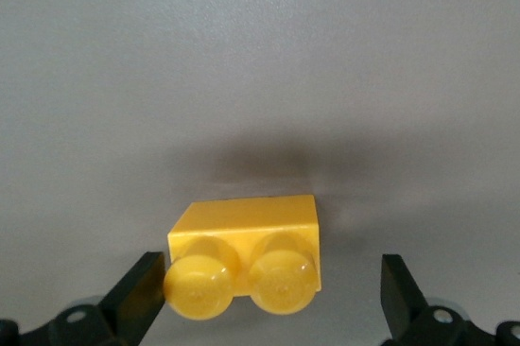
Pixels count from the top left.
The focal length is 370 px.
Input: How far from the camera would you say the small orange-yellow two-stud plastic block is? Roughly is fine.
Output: The camera is 15 cm from the small orange-yellow two-stud plastic block.
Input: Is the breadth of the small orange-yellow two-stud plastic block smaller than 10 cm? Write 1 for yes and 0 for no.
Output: 1
